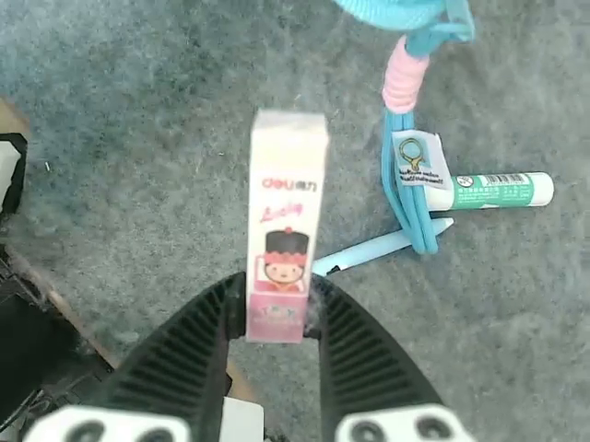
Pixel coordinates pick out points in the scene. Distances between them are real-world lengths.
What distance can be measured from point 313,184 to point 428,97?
0.17 meters

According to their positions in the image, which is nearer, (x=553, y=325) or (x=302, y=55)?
(x=302, y=55)

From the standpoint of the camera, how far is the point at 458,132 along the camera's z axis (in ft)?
0.80

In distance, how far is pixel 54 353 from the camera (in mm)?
240

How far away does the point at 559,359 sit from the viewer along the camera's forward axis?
0.27 m

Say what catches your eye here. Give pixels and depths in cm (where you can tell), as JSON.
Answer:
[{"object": "small tag", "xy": [420, 161], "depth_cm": 23.2}, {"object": "light blue pen", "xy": [374, 251], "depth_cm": 24.3}, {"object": "pink bead", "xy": [403, 82]}, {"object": "blue cord", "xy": [405, 197]}, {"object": "pink box", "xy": [285, 221], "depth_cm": 10.4}]

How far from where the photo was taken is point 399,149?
9.22 inches

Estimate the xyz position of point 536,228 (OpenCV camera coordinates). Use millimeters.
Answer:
(143, 5, 257)

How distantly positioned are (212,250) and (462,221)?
0.495ft

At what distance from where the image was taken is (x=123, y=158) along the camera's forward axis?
0.762ft

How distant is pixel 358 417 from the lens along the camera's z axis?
0.261 feet

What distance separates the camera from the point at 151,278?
244 millimetres

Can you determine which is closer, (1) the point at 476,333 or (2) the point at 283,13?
(2) the point at 283,13

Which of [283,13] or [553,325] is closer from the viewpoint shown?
[283,13]

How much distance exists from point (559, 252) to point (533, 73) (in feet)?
0.36

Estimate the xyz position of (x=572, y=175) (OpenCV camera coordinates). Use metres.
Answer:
(0.164, -0.028, 0.253)

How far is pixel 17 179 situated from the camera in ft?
0.75
